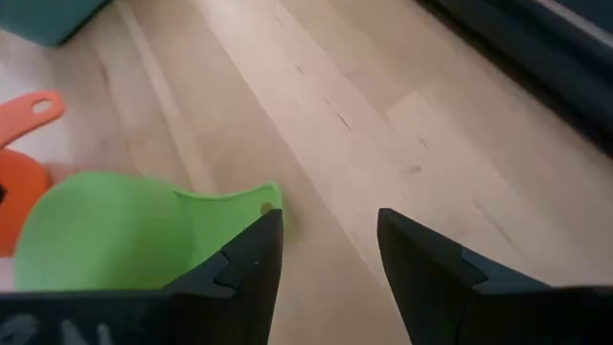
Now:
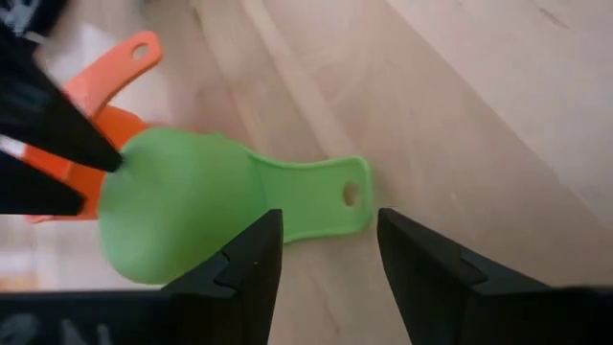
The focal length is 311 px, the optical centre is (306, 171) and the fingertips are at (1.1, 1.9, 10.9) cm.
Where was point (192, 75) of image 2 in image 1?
[96, 125]
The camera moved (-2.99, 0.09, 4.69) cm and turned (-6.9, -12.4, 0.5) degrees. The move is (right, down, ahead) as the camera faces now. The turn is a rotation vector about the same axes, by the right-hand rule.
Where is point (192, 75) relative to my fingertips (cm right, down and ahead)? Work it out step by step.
In image 1: (96, 125)
Lens distortion: small
Corrected for the turn = (96, 125) rotated by (6.9, 12.4, -0.5) degrees = (179, 94)
Shift in y = 94 - 75 = 19 px
Pixels from centre = 94 - 171 = -77 px
Depth = (focal length × move down - pixels from centre × move ahead) / shift = (311 × 0.09 - (-77) × 4.69) / 19 = (27.99 - (-361.13)) / 19 = 389.12 / 19 = 20.5 cm
Right of the camera = (x - centre x) × depth / focal length = (192 - 306) × 20.5 / 311 = -7.5 cm
Down from the camera = (y - centre y) × depth / focal length = (75 - 171) × 20.5 / 311 = -6.3 cm
Offset = (right, down, depth) - fingertips = (-7.5, -6.3, 20.5) - (1.1, 1.9, 10.9) = (-8.6, -8.2, 9.6) cm
Between the fingers? no
